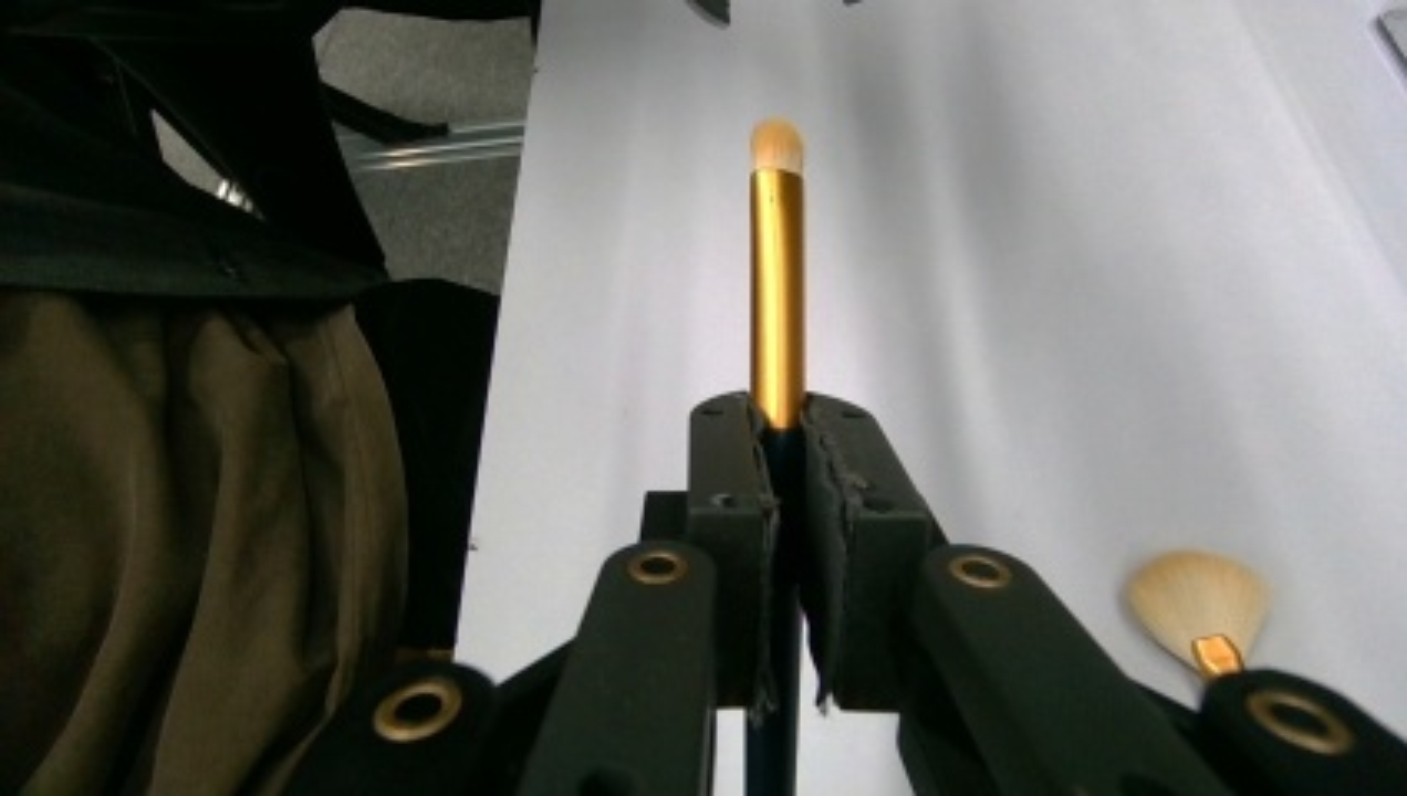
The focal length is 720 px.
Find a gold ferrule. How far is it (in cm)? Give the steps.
Position in the image: (778, 243)
Edge pixels: (778, 170), (778, 429)
Apparent span = 429 - 170 = 259 px
Physical span ~ 3.1 cm
Distance from the camera = focal length * physical span / apparent span = 720 * 3.1 / 259 = 8.6 cm
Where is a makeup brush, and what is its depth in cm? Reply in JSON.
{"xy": [1199, 598], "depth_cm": 16.5}
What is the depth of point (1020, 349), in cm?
21.2
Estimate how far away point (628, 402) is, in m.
0.22
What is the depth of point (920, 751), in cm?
6.5
